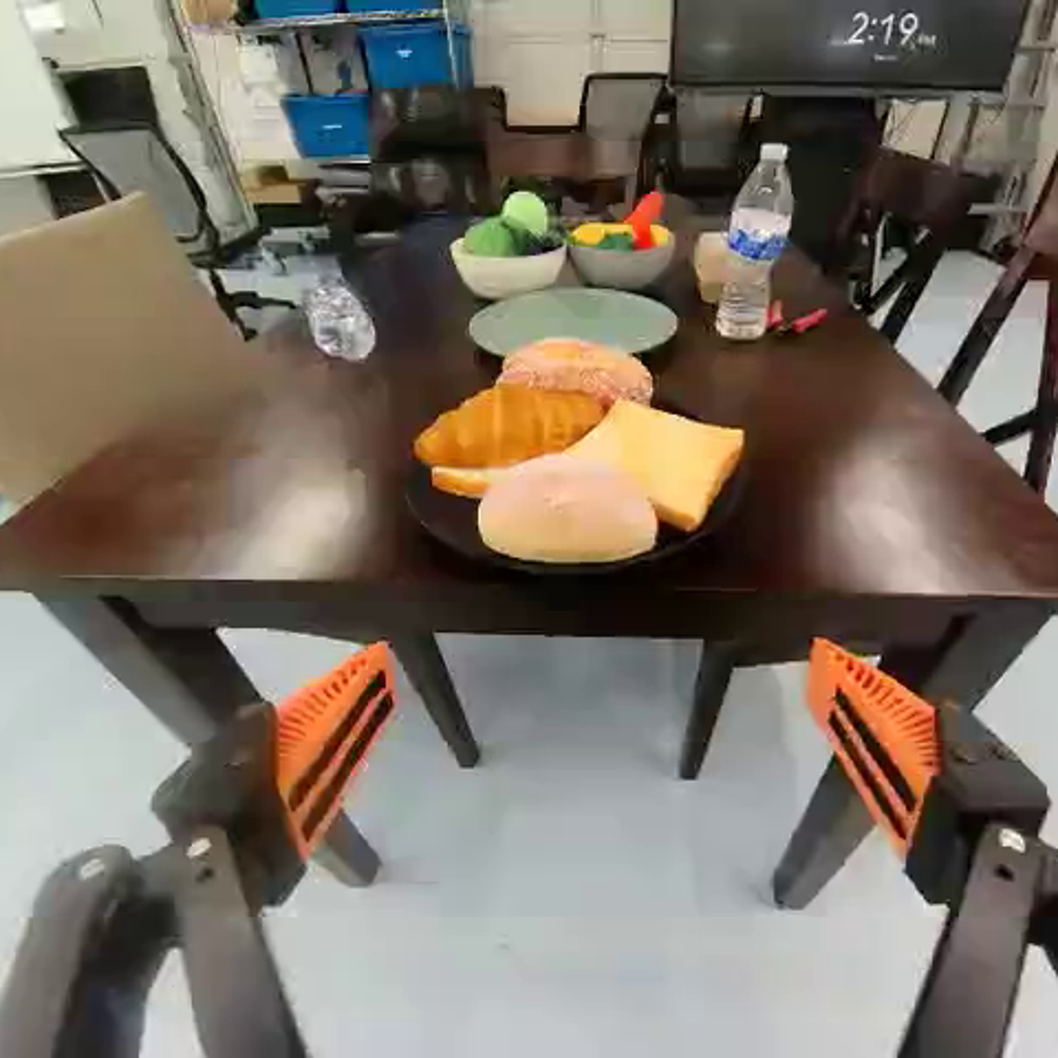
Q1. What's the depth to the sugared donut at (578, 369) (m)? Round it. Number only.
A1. 0.43

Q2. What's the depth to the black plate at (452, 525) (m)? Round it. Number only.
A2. 0.35

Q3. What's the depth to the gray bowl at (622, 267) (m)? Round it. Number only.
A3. 0.73

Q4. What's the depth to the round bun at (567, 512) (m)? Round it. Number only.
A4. 0.31

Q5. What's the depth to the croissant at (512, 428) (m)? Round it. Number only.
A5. 0.38

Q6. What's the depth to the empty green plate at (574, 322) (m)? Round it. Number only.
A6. 0.66

